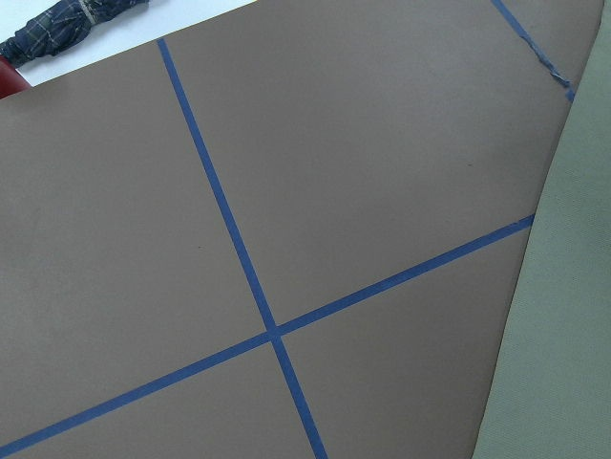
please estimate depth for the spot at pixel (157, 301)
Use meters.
Approximately 0.447 meters.
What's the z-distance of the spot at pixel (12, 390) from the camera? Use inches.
Depth: 16.8 inches.
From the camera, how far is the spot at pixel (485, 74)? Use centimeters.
About 51.2 centimeters from the camera.
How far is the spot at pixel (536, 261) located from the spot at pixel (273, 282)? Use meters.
Around 0.259 meters, point to point.
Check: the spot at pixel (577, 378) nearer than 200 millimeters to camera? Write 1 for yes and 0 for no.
0
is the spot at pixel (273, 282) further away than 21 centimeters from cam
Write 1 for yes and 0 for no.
1
